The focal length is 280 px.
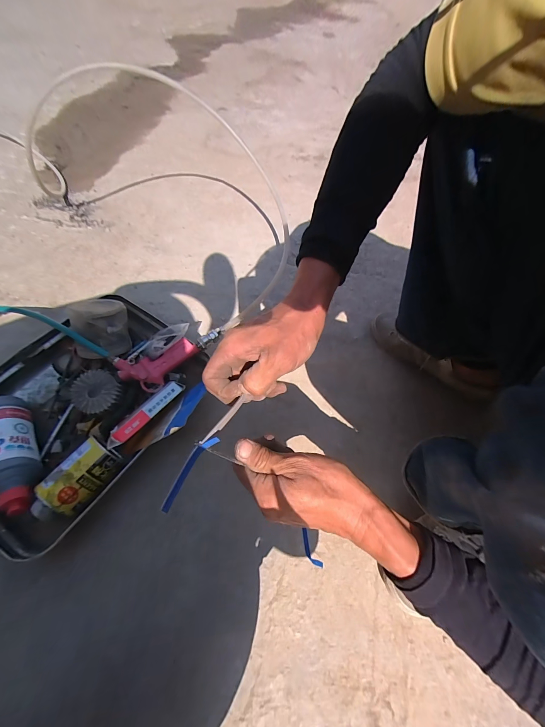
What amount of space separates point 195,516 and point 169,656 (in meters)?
0.151

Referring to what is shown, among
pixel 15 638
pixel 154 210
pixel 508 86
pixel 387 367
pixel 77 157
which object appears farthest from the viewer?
pixel 77 157

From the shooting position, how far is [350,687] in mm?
346

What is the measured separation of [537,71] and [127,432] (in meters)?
0.527

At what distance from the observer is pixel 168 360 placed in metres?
0.468

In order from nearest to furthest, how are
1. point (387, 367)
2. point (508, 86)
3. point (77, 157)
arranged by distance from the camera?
point (508, 86) < point (387, 367) < point (77, 157)

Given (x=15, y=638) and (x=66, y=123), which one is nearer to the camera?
(x=15, y=638)

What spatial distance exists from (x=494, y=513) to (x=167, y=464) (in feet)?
1.438

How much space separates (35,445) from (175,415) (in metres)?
0.215

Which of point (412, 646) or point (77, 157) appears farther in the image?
point (77, 157)

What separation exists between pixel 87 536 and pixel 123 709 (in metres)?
0.191

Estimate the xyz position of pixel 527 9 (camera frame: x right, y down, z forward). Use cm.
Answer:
(16.5, -22.9, 18.4)

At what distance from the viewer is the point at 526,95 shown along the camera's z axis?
214 mm

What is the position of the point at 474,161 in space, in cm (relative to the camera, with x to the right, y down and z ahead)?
(19.9, -19.8, 28.0)

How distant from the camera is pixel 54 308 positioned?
0.613 meters

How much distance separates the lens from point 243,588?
0.385 meters

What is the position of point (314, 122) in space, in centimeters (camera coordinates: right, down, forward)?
(19.7, -110.4, 130.5)

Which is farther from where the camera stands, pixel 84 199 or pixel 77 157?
pixel 77 157

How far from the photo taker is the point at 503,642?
0.209 metres

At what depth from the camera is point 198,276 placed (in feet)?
2.276

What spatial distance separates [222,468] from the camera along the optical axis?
18.24 inches

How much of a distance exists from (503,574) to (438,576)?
131 millimetres

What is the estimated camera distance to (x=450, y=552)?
240mm
